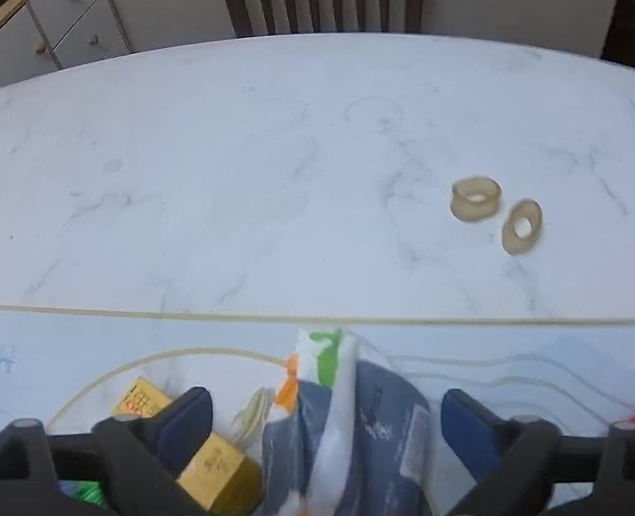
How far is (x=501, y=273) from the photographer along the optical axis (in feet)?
0.833

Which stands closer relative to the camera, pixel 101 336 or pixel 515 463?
pixel 515 463

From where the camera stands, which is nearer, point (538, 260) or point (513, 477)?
point (513, 477)

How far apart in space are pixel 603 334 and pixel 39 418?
34.0 cm

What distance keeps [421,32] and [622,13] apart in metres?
1.703

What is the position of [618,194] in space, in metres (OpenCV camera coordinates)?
(0.213, -0.049, 0.276)

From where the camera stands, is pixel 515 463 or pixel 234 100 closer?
pixel 515 463

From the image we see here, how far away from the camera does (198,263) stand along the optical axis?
0.925ft

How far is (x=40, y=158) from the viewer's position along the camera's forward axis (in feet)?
1.220

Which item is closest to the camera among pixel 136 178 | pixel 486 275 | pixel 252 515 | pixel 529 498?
pixel 529 498

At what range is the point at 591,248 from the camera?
256 millimetres

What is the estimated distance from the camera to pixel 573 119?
1.054ft

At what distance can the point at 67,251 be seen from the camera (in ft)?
0.995

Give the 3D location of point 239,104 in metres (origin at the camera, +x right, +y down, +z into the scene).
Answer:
(-0.065, -0.127, 0.365)

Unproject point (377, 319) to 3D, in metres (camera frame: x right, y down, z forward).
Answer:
(0.032, 0.033, 0.247)

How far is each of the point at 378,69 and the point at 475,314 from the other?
236 mm

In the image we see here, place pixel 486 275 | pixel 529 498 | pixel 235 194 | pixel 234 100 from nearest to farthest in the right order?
pixel 529 498 → pixel 486 275 → pixel 235 194 → pixel 234 100

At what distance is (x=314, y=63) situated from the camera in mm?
387

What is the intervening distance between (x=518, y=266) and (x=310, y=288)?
123mm

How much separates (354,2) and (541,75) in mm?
737

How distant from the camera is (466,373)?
8.84 inches

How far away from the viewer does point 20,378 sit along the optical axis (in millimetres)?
251

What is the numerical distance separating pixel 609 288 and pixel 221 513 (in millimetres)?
247
